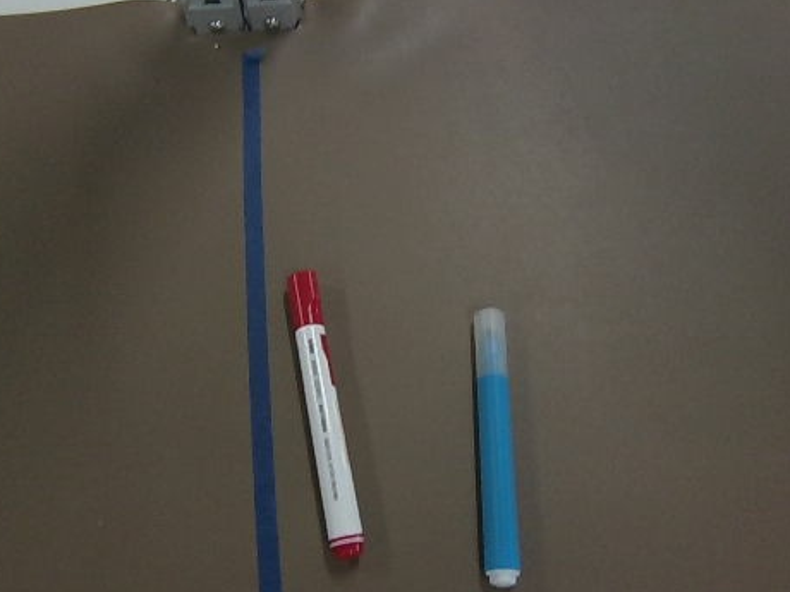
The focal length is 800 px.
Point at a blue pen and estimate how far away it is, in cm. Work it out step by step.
Location: (492, 356)
Endpoints: (491, 307), (502, 587)
Span in the image = sqrt((502 - 491)^2 + (587 - 307)^2) = 280 px
Actual span ≈ 13.3 cm
Distance from the camera = focal length * actual span / span in the image = 800 * 13.3 / 280 = 38.0 cm
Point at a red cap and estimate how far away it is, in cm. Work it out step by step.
Location: (304, 296)
Endpoints: (300, 272), (308, 323)
Span in the image = sqrt((308 - 300)^2 + (323 - 272)^2) = 52 px
Actual span ≈ 2.8 cm
Distance from the camera = focal length * actual span / span in the image = 800 * 2.8 / 52 = 43.1 cm
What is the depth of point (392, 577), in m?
0.360
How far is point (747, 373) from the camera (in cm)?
40.1
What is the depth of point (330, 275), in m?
0.422
